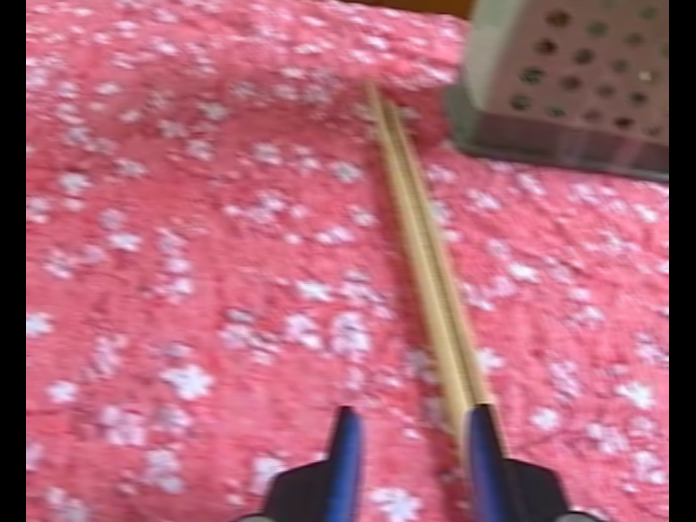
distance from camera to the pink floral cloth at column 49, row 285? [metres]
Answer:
0.164 meters
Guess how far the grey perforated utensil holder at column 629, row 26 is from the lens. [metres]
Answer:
0.186 meters
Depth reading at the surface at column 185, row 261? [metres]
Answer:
0.178 meters
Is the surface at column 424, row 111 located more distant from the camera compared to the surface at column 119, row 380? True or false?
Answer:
true
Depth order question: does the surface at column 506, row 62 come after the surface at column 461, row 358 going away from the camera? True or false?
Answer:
true
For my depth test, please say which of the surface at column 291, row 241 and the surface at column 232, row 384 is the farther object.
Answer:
the surface at column 291, row 241
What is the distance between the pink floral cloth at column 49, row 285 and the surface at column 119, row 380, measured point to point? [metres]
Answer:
0.044 meters
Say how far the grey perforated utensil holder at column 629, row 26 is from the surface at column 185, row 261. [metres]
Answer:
0.184 meters
